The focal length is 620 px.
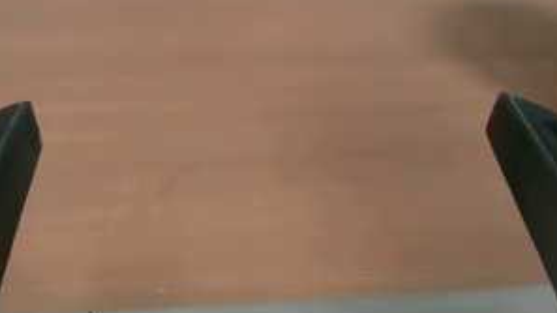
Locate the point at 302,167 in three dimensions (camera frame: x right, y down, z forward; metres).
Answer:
(0.017, 0.008, 0.450)

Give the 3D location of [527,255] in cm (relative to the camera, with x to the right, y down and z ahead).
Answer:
(15.5, 6.2, 39.8)

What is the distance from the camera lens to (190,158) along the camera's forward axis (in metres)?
0.451

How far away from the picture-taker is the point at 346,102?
1.684 ft

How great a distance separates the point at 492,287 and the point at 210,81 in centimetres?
27.9

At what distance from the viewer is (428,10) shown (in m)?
0.645

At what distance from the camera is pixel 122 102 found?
49.9cm

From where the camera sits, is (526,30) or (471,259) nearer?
(471,259)

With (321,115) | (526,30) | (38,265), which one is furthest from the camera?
(526,30)

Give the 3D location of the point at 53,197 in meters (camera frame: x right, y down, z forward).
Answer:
(-0.158, 0.029, 0.413)

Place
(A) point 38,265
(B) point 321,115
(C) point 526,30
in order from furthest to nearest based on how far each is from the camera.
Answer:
1. (C) point 526,30
2. (B) point 321,115
3. (A) point 38,265

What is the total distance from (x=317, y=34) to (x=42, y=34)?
0.271 m

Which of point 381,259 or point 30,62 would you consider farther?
point 30,62

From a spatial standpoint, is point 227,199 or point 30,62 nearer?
point 227,199

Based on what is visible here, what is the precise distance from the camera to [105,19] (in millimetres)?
602

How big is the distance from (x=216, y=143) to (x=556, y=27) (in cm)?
37.8

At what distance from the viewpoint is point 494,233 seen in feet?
1.350

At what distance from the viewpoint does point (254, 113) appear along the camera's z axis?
496 mm

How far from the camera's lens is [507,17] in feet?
2.098

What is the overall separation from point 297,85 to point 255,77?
37 millimetres

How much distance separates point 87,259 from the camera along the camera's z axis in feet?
1.230

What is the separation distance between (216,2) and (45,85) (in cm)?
21.1

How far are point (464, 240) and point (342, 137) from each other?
0.404ft
